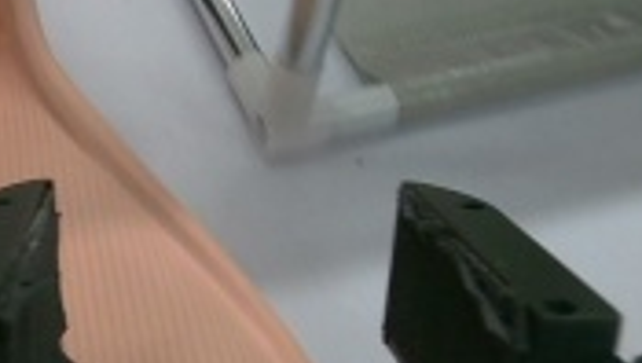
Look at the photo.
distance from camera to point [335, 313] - 17.4 cm
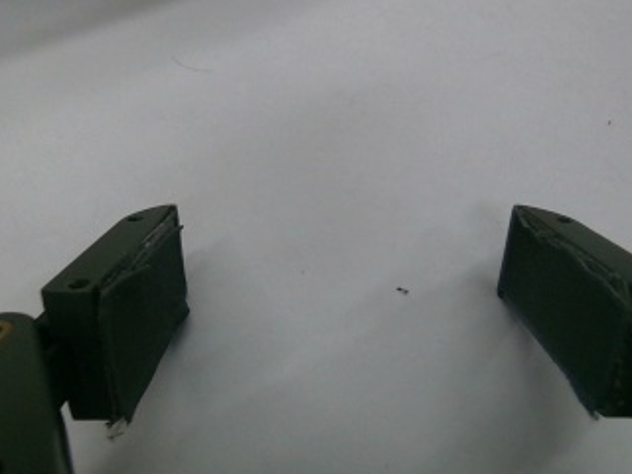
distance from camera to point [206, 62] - 13.7 cm
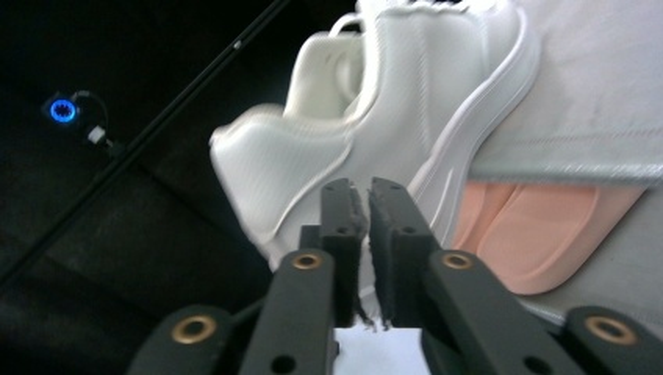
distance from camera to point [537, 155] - 16.7 cm
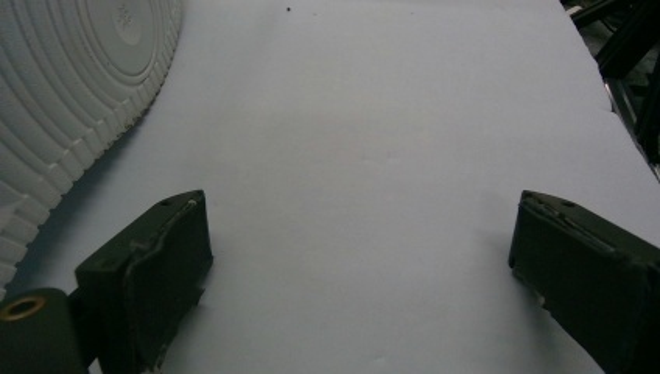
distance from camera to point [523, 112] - 13.3 cm
